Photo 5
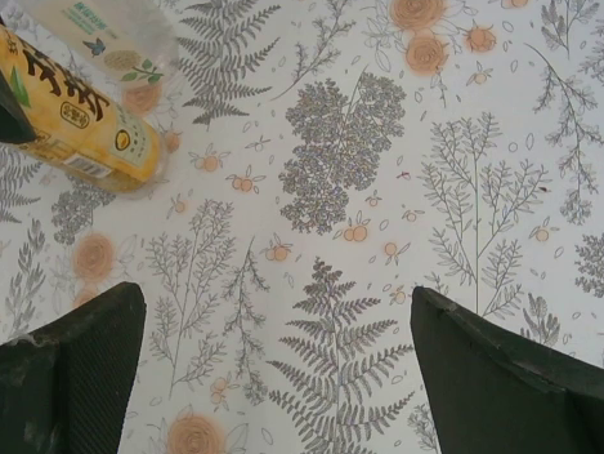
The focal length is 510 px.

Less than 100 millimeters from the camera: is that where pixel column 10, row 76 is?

No.

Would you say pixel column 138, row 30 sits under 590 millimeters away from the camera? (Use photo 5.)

Yes.

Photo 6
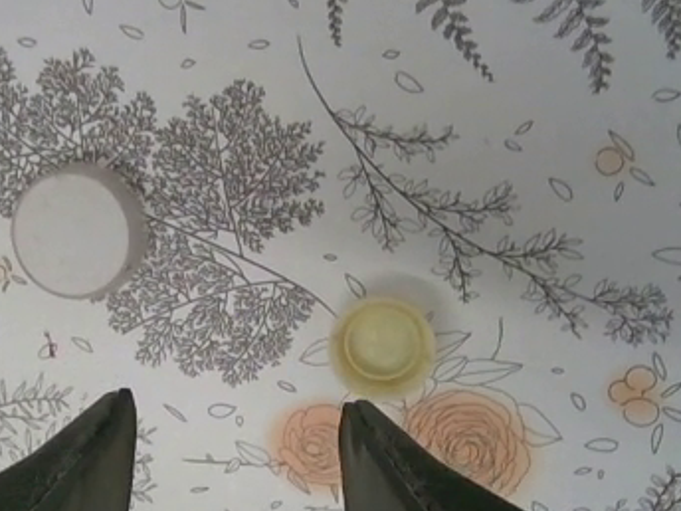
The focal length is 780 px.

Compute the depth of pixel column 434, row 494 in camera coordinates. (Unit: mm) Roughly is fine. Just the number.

95

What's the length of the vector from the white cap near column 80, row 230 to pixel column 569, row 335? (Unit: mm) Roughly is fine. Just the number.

144

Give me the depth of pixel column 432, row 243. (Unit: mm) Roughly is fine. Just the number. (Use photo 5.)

351

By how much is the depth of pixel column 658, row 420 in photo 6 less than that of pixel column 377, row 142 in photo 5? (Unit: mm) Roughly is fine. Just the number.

142

